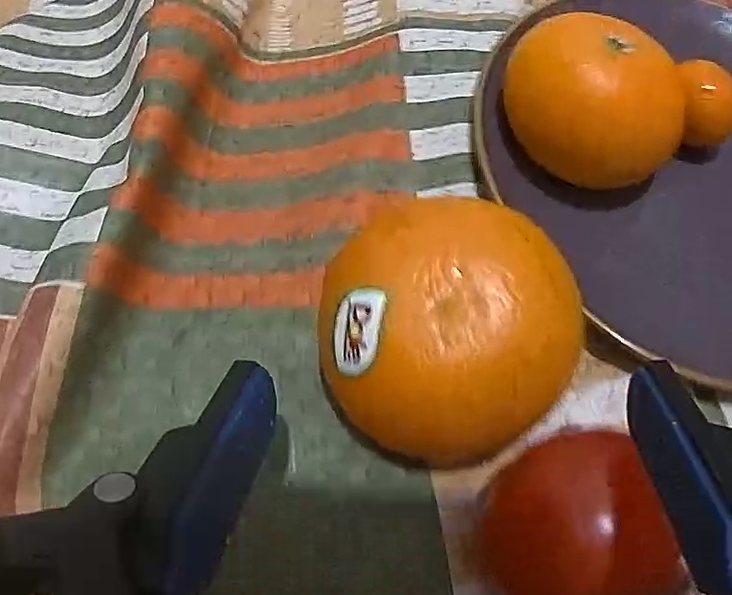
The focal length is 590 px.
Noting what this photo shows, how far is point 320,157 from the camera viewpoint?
0.201 m

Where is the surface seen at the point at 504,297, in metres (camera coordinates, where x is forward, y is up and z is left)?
(0.127, 0.000, -0.030)

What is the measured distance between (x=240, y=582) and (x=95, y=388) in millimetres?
66

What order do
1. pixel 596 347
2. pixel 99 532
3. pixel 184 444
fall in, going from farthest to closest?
1. pixel 596 347
2. pixel 184 444
3. pixel 99 532

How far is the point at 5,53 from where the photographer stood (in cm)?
21.3

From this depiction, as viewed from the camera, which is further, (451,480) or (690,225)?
(690,225)

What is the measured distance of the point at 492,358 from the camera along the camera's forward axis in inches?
4.93

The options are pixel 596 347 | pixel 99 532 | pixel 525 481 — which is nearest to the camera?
pixel 99 532

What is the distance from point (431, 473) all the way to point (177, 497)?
87 mm

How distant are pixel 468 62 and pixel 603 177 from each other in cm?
7.5

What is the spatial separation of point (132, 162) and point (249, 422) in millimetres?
103

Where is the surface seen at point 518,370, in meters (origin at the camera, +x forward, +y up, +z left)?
(0.126, -0.017, -0.033)

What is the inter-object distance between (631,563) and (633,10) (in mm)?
230

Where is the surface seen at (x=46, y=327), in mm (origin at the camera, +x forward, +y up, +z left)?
(145, -11, 88)

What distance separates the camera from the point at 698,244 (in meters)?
0.181

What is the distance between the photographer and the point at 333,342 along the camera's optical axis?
136mm

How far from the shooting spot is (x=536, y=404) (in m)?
0.130

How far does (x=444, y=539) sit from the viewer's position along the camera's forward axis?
0.144 meters

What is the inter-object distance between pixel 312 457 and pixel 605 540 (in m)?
0.079

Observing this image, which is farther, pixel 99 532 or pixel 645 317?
pixel 645 317

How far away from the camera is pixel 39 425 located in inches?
5.44

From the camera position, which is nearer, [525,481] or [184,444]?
[184,444]

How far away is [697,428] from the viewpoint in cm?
8.1
